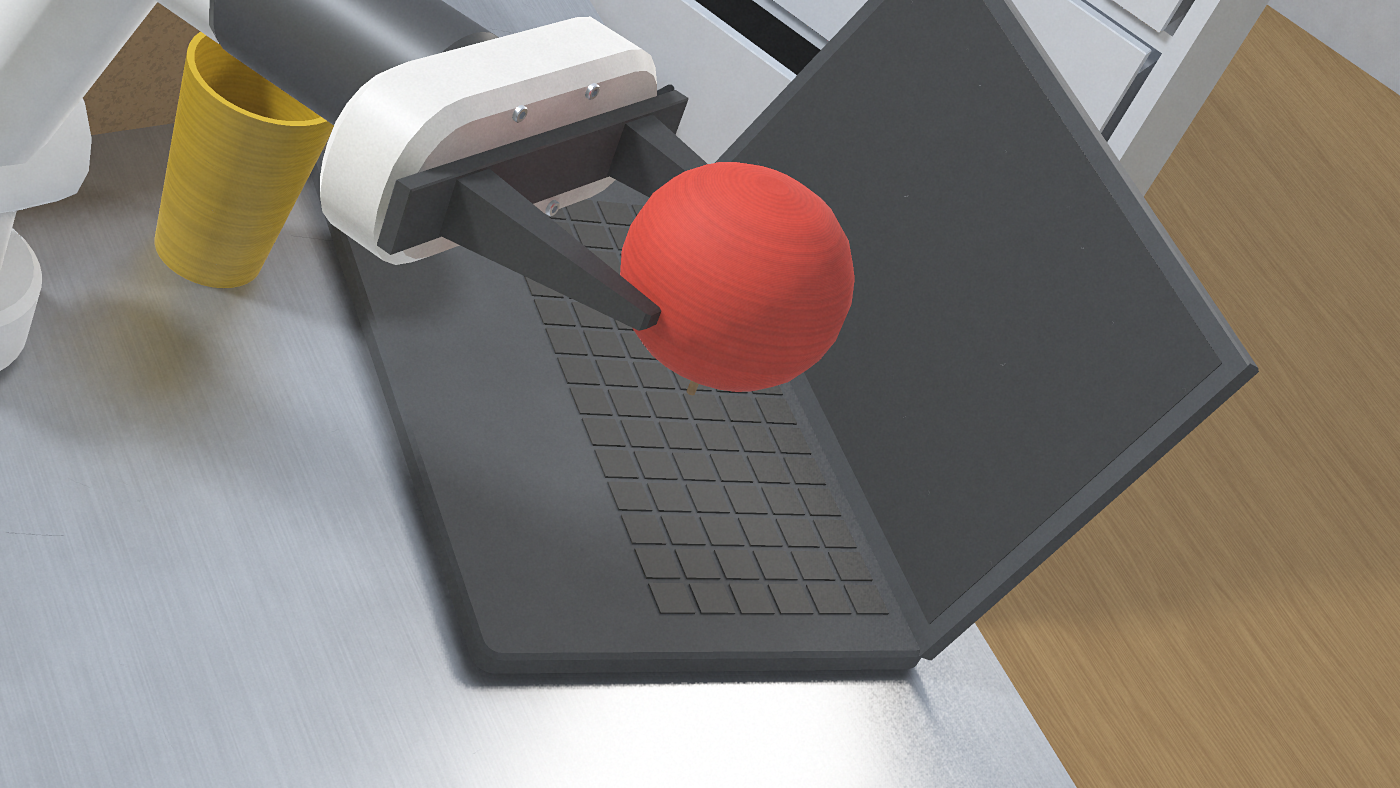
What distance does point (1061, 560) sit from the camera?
241.1cm

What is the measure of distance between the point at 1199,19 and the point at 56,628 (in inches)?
44.73

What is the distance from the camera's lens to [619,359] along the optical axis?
107.2 centimetres

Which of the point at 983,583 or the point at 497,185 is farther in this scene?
the point at 983,583

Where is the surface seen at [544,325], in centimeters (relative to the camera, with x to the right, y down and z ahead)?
(-7.0, -3.1, 106.9)

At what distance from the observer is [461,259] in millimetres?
1081

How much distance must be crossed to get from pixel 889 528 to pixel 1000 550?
0.064m

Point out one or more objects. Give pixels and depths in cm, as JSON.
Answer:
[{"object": "laptop", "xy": [845, 468], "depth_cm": 106.8}]

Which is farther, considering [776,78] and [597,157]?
[776,78]

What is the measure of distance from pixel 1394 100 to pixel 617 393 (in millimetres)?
2760

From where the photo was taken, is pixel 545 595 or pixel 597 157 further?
pixel 545 595

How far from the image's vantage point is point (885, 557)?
103.5 cm

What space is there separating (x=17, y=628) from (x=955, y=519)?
39.1 centimetres

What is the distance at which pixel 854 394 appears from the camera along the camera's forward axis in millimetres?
1076

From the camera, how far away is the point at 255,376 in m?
0.989

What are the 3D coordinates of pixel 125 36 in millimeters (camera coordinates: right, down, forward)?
(-197, -123, 813)

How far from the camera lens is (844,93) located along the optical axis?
113.9cm

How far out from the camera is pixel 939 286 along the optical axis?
41.69 inches
